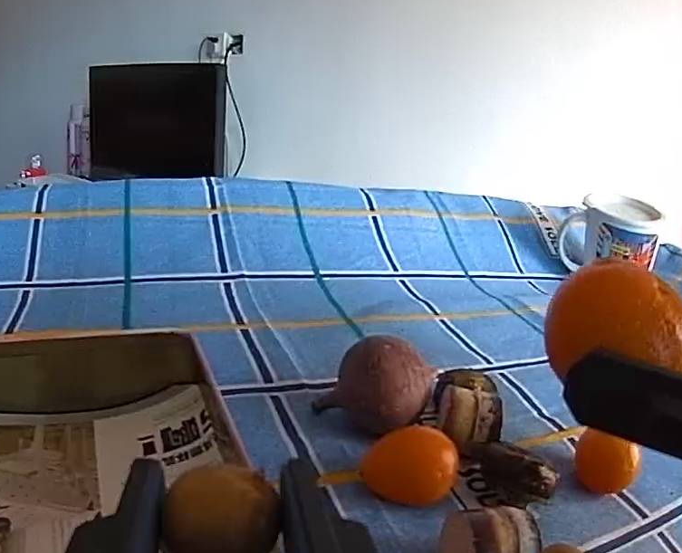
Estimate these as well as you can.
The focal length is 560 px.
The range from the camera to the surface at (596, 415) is 12.0 cm.
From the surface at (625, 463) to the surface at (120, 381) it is 25.4 cm.
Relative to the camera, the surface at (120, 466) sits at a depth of 21.4 cm.
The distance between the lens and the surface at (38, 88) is 260.3 cm.
